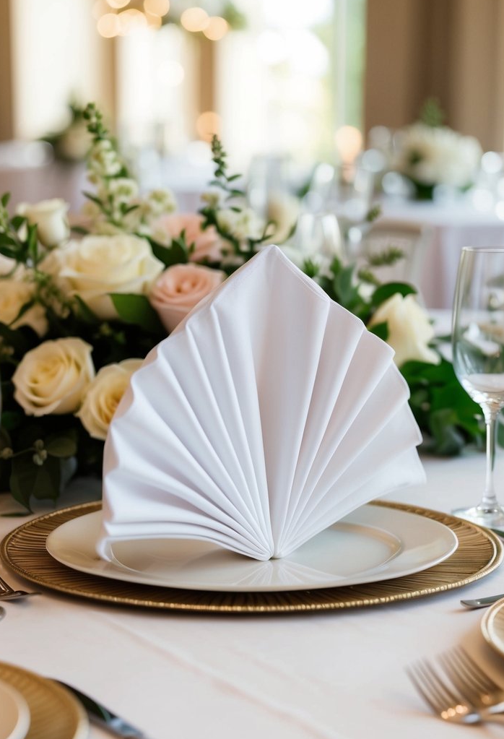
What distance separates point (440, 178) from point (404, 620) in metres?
4.98

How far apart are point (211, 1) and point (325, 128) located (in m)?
2.74

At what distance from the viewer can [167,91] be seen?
1105cm

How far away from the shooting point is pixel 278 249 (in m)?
1.02

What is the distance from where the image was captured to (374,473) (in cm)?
103

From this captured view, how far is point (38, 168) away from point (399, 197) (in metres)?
2.00

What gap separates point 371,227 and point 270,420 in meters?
2.79

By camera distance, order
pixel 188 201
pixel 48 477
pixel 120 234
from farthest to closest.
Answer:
pixel 188 201 → pixel 120 234 → pixel 48 477

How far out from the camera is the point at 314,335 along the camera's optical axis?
40.0 inches

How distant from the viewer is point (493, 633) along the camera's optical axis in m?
0.82

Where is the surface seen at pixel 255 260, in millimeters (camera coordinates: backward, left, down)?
(-1019, -3, -101)

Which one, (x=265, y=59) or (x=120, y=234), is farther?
(x=265, y=59)

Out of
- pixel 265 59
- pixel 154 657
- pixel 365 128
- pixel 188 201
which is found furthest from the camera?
pixel 265 59

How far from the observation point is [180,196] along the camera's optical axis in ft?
19.2

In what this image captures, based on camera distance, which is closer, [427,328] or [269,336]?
[269,336]

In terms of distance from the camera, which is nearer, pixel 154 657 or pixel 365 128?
pixel 154 657

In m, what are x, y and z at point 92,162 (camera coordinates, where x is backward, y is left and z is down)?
(-1.54, 0.22, -0.29)

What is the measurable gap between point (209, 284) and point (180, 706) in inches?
26.2

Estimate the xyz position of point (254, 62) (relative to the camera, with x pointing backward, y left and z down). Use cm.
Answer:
(-1030, -2, -286)

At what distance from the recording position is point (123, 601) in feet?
2.98

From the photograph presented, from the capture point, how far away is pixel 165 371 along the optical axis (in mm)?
963

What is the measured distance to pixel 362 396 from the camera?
102 centimetres

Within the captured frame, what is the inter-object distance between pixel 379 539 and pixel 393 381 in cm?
16
